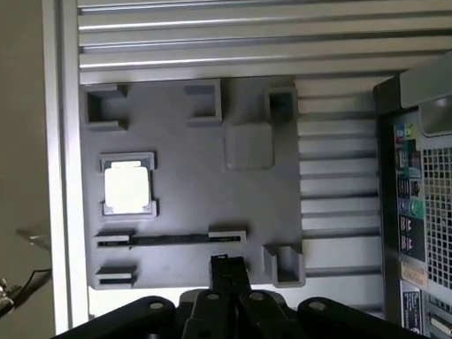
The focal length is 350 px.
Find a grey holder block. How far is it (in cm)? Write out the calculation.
Position in the image: (283, 260)
Edges: (283, 246), (284, 287)
Span in the image = sqrt((284 - 283)^2 + (287 - 246)^2) = 41 px
Physical span: about 3.9 cm
Depth = focal length * physical span / span in the image = 350 * 3.9 / 41 = 33.3 cm
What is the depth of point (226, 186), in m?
0.341
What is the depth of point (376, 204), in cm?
34.4
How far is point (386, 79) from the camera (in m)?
0.342
